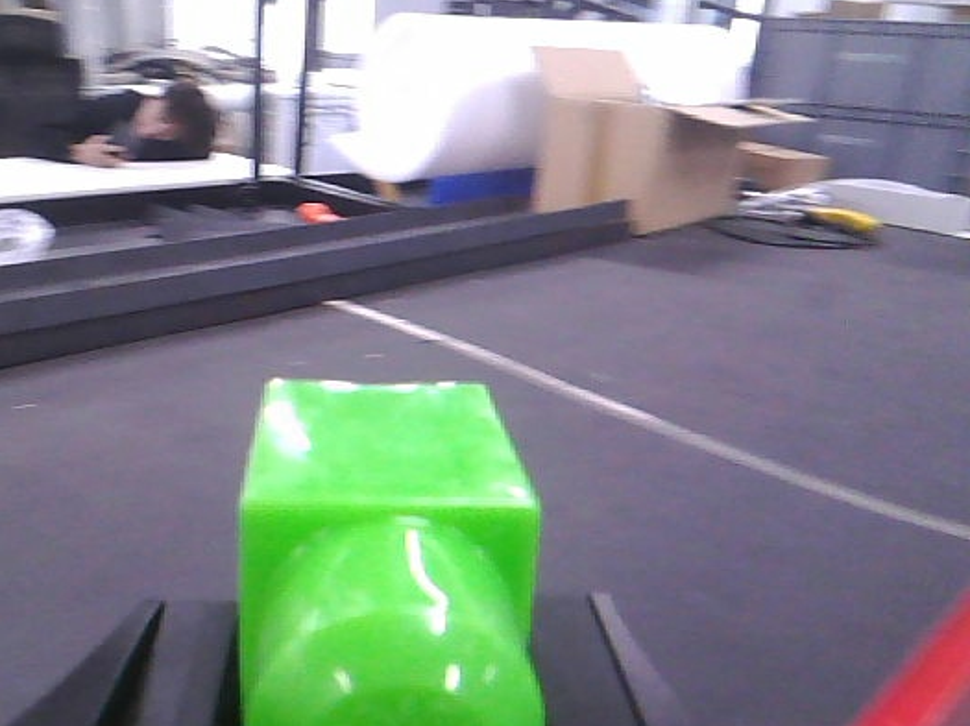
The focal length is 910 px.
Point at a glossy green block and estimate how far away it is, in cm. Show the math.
Pixel: (390, 551)
Endpoints: (239, 629), (531, 629)
Apparent size = 531 - 239 = 292 px
Real size: about 3.2 cm
Depth = focal length * real size / apparent size = 910 * 3.2 / 292 = 10.0 cm
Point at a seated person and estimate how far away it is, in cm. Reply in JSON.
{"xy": [169, 122], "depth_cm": 262.7}
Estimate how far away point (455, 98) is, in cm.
181.8
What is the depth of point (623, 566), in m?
0.688
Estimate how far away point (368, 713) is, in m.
0.086
